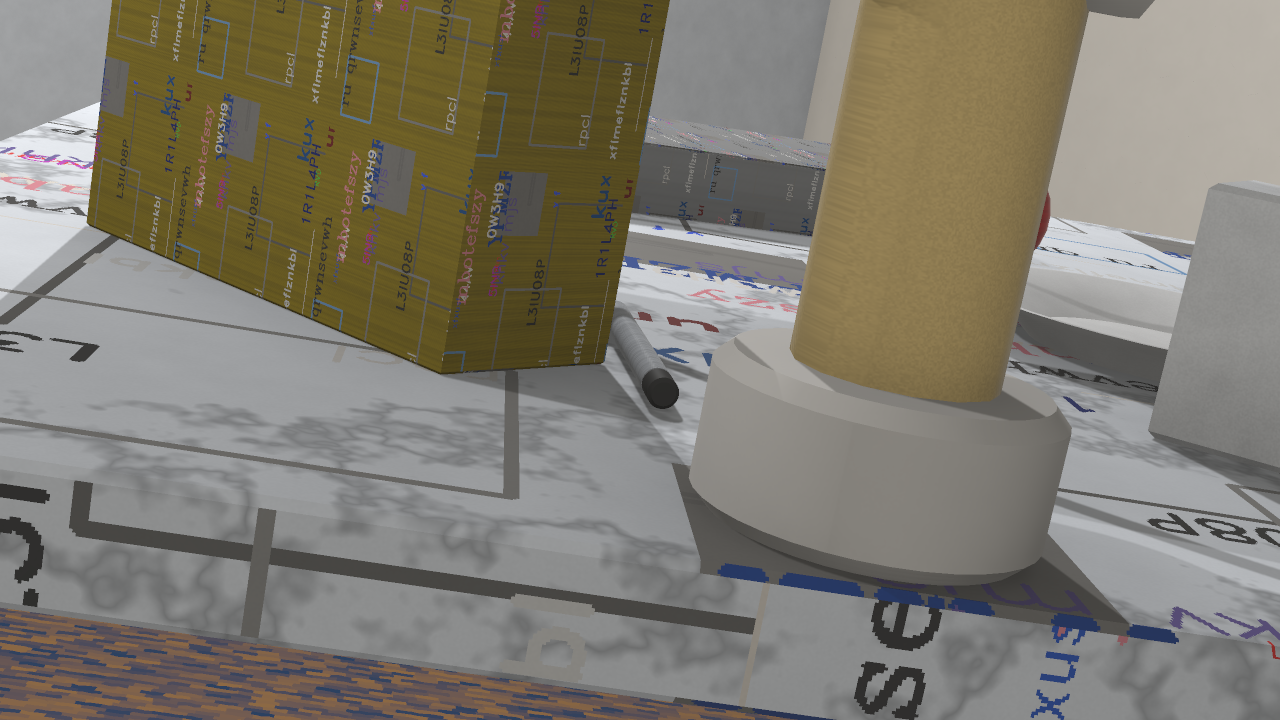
extra camera distance pixel (13,256) compared to pixel (897,569) (cm): 14.5
extra camera distance pixel (359,197) compared to pixel (1034,189) (cm): 11.0
camera range to the pen seen at (643,359) (cm): 47.9
the pen seen at (643,359) / pixel (359,197) distance (cm): 8.6
